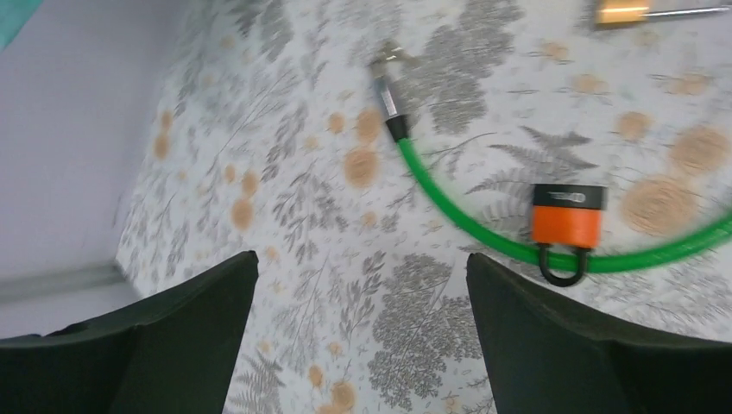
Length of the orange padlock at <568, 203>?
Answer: 2.8 inches.
